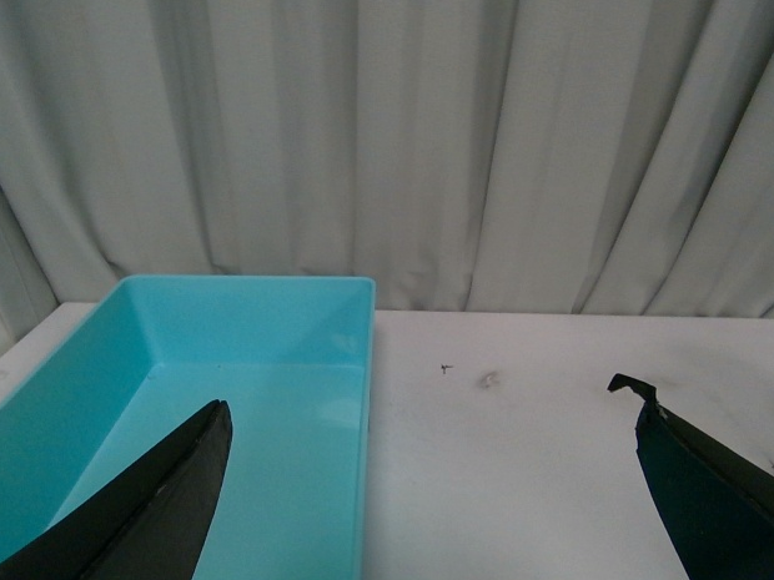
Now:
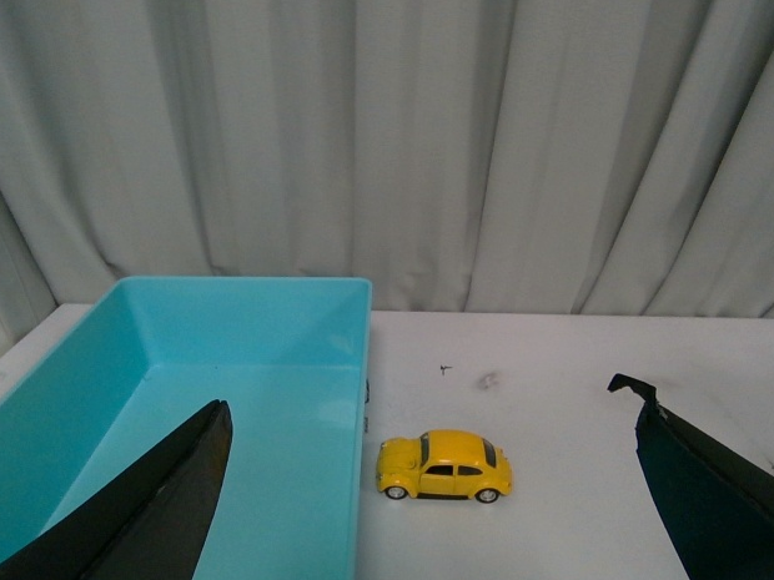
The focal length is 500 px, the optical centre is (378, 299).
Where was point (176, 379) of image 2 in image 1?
[178, 378]
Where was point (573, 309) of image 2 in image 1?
[574, 309]
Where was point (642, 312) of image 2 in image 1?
[642, 312]
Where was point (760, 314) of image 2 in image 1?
[761, 315]
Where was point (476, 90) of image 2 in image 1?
[478, 90]
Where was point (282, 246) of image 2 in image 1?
[284, 245]
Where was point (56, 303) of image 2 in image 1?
[58, 302]
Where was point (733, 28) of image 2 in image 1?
[734, 29]
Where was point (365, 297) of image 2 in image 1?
[368, 296]
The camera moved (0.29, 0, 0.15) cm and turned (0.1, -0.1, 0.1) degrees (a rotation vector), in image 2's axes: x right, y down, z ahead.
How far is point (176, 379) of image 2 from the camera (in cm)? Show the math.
Same point in image 1: (178, 378)
Lens distortion: small
Without the rotation = (178, 378) rotated by (-0.1, 0.1, -0.1) degrees = (179, 379)
Disparity in x = 179 - 176 = 3 px, too small to triangulate
Estimated depth ≈ 49.8 cm
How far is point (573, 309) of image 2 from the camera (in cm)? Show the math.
Same point in image 1: (574, 309)
Lens distortion: small
Without the rotation = (574, 309) rotated by (-0.1, 0.1, -0.1) degrees = (575, 310)
Disparity in x = 575 - 573 = 2 px, too small to triangulate
Estimated depth ≈ 61.0 cm
